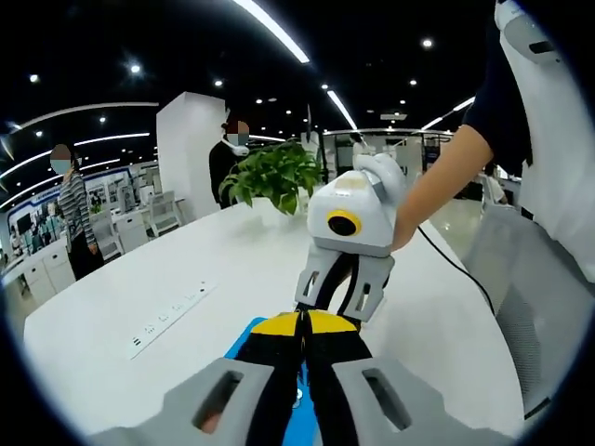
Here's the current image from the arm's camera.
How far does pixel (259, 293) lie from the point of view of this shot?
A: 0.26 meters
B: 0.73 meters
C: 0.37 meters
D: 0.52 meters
C
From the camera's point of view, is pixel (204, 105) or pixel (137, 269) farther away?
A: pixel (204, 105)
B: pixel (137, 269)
A
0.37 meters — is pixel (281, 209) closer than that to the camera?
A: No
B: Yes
A
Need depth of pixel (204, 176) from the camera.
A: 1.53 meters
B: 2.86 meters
B
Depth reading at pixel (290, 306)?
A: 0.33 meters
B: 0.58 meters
A
